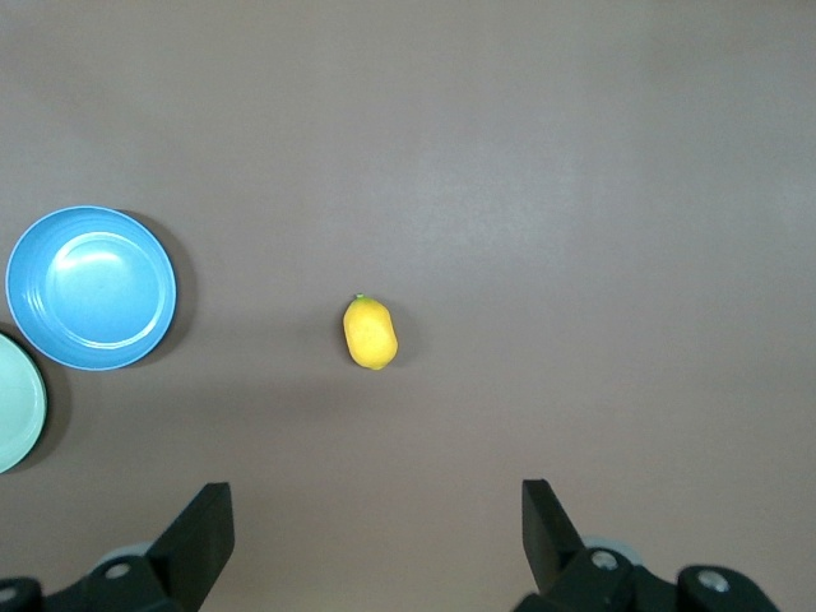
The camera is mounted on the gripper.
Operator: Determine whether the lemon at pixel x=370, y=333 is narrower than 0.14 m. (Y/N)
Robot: Y
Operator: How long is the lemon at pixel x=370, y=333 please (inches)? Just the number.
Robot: 3.7
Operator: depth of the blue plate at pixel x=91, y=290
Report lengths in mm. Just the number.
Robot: 602
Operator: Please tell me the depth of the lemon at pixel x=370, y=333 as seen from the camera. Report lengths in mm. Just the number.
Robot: 565
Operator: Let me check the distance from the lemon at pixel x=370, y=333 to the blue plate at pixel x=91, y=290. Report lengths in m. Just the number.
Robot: 0.353
